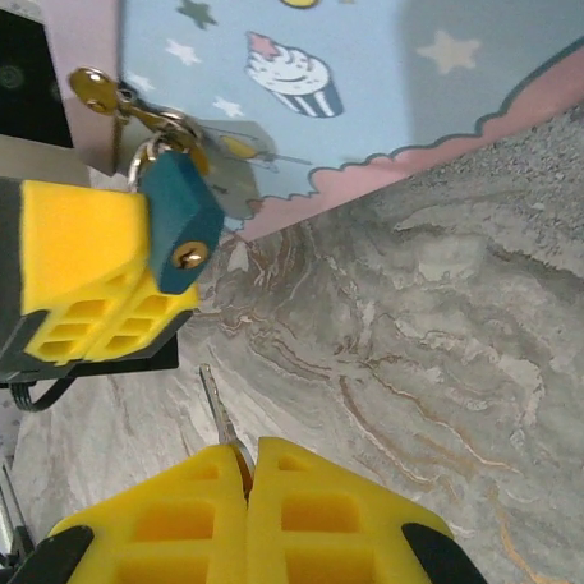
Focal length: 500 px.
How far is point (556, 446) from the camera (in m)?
0.12
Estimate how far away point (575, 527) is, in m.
0.12
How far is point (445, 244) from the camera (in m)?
0.17
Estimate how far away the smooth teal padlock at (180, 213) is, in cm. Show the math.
True span ≈ 3.1 cm
Opposite edges: (166, 150), (195, 280)
Span in the image = √((195 − 166)² + (280 − 150)²) = 133 px
Depth = focal length × true span ÷ span in the image = 500 × 3.1 ÷ 133 = 11.7 cm
